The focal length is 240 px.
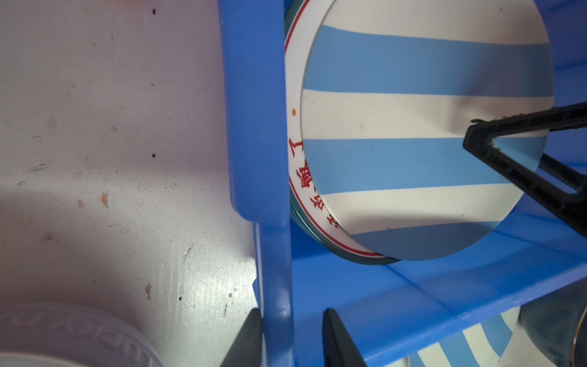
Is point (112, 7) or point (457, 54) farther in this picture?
point (457, 54)

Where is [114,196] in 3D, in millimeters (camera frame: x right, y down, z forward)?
(-112, 8, 147)

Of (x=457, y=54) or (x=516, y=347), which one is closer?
(x=457, y=54)

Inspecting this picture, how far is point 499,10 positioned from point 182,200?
0.253 meters

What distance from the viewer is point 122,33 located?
14.0 centimetres

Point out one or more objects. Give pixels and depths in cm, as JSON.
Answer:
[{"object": "white lettered plate", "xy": [295, 158], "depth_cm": 14.1}]

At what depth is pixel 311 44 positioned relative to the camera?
134mm

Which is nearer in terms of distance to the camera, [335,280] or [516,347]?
[335,280]

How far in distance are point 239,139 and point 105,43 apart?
127 millimetres

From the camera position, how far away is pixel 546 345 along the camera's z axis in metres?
0.299

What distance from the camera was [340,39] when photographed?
0.460ft

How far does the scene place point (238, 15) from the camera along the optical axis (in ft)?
0.235

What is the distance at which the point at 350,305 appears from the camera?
138 millimetres

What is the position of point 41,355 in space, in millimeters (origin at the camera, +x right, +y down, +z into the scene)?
(-100, 64, 92)

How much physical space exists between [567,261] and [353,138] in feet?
0.623

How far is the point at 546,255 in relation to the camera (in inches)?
7.30

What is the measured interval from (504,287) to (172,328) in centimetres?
22.9

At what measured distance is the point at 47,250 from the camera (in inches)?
5.43
